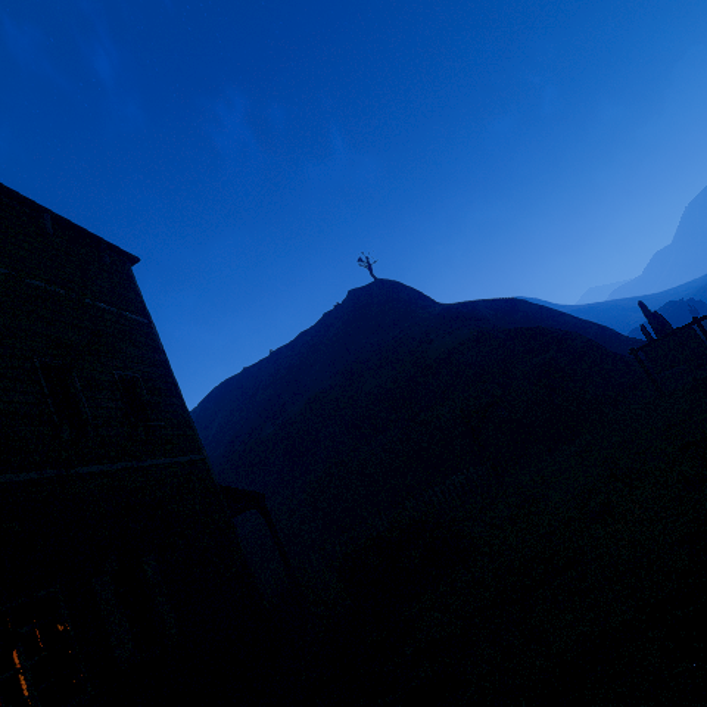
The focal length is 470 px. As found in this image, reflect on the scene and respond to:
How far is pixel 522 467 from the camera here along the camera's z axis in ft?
57.7

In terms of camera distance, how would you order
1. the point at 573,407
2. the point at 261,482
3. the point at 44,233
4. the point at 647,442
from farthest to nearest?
the point at 261,482
the point at 573,407
the point at 647,442
the point at 44,233

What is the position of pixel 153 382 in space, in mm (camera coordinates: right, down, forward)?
(-4886, 703, 12029)

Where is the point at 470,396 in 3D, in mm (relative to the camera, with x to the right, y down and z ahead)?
(5651, 2092, 22358)

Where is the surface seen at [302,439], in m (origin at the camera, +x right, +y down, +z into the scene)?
(-3.23, 5.56, 30.86)

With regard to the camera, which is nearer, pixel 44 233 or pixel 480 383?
pixel 44 233

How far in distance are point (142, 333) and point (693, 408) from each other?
15.8 meters

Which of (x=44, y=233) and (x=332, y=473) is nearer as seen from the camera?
(x=44, y=233)

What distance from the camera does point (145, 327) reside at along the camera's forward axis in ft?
42.6

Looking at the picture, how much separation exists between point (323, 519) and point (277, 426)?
14843 millimetres

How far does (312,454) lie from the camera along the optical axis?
96.7ft

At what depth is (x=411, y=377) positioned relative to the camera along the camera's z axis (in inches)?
1075

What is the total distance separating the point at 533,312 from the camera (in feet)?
145

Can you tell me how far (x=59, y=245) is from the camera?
1129cm

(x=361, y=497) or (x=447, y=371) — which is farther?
(x=447, y=371)

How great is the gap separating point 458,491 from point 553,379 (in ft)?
25.3

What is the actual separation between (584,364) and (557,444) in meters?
7.11

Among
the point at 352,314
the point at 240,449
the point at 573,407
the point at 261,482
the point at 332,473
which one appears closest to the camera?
the point at 573,407

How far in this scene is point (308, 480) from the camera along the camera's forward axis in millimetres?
24457

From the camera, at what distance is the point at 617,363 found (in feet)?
78.4

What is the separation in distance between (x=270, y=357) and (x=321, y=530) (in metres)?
38.4

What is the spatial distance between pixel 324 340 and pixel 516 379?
30365 mm

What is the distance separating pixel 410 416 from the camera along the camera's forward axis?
25721mm
